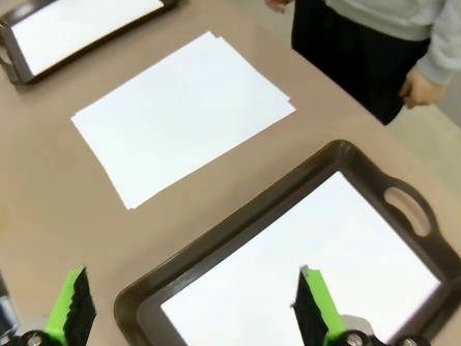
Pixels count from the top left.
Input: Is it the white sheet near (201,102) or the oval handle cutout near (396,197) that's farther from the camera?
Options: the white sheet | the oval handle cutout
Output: the white sheet
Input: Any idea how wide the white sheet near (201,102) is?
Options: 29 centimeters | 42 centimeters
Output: 29 centimeters
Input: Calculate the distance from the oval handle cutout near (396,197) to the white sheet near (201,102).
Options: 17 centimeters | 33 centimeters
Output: 33 centimeters
